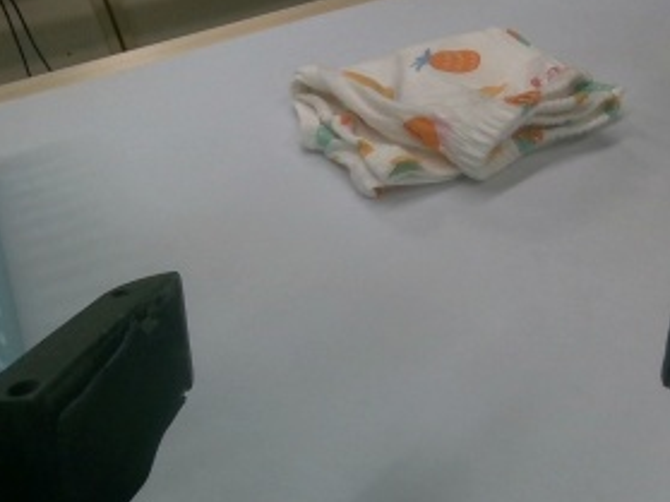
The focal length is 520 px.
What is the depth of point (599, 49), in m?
0.357
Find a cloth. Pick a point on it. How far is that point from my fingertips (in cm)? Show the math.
Where the fingertips would meet: at (419, 294), depth ≈ 11.4 cm
Cloth: at (435, 111), depth ≈ 23.8 cm
Forward = object depth - fingertip depth = 23.8 - 11.4 = 12.4 cm
Right of the fingertips ≈ 1.8 cm
Down from the fingertips ≈ -7.5 cm
Straight-line distance = √(forward² + right² + down²) = √(12.4² + 1.8² + (-7.5)²) = 14.6 cm
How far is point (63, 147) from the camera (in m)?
0.291
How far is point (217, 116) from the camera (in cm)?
31.0
